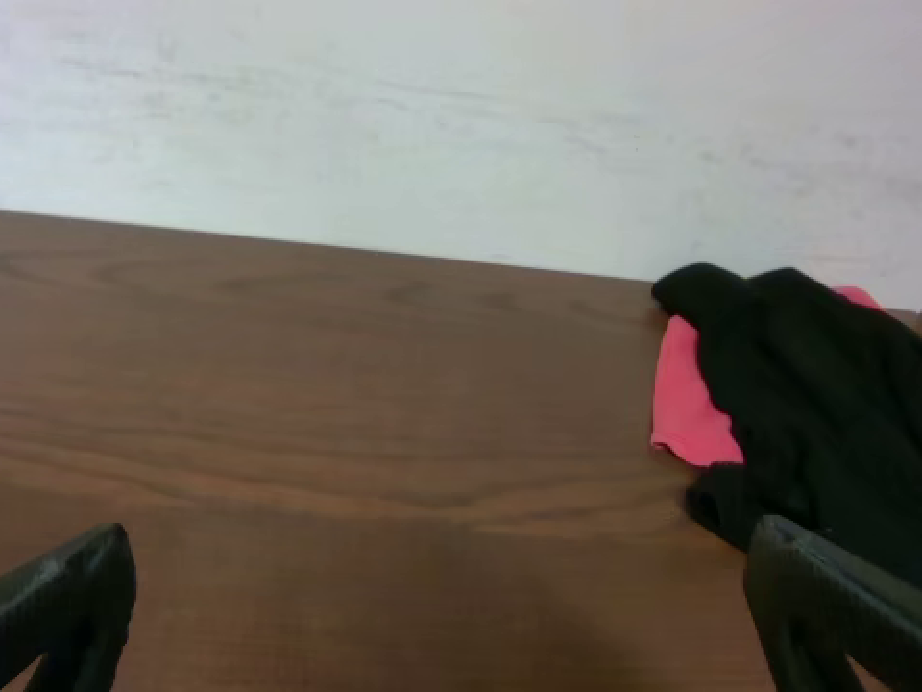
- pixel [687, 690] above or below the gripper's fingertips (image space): below
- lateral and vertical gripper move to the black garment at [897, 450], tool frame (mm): 285 to the right / 147 down
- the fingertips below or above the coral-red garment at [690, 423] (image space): below
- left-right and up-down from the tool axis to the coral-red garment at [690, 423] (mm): 168 to the right / 148 down
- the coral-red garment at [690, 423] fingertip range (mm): 360
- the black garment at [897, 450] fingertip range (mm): 407
